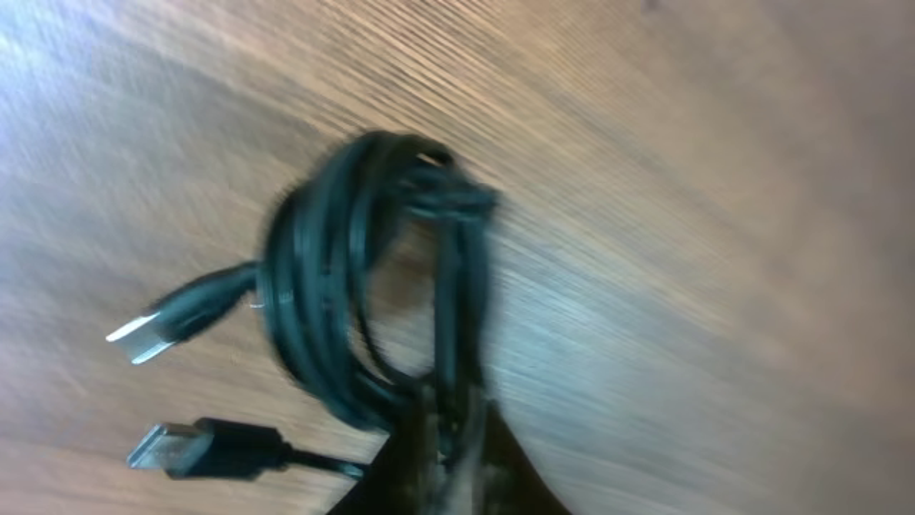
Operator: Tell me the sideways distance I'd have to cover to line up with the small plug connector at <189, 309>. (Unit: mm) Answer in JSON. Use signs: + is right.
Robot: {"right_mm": -82}
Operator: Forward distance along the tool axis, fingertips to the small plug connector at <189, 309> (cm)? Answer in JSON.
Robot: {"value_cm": 4.9}
